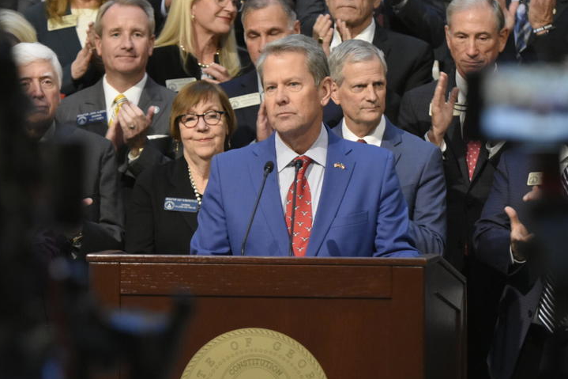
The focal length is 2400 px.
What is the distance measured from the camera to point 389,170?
25.7ft

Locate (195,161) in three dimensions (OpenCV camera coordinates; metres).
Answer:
(-0.35, -0.11, 9.45)

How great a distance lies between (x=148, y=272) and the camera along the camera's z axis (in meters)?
6.58

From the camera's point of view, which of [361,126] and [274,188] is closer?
[274,188]

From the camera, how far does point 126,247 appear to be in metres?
9.25

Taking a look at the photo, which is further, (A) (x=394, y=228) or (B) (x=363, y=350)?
(A) (x=394, y=228)

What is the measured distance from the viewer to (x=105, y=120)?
10742 mm

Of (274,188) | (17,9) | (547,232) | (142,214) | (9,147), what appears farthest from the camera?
(17,9)

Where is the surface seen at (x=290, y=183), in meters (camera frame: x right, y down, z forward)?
(0.02, -0.02, 7.78)

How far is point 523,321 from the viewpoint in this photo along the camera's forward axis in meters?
9.24

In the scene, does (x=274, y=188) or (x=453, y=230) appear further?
(x=453, y=230)

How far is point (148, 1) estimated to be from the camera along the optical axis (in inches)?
507

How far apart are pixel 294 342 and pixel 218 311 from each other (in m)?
0.23

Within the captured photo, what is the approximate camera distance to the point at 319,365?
6356mm

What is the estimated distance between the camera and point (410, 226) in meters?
8.67

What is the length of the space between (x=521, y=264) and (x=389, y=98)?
77.8 inches

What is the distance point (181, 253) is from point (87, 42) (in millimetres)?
2868

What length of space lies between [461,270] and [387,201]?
7.03ft

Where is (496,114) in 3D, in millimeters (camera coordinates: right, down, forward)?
(220, -78, 2476)

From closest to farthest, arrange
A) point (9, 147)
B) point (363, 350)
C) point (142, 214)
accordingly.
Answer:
point (9, 147) → point (363, 350) → point (142, 214)

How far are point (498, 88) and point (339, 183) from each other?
206 inches

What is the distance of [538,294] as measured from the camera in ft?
30.1

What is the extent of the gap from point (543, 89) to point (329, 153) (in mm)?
5366
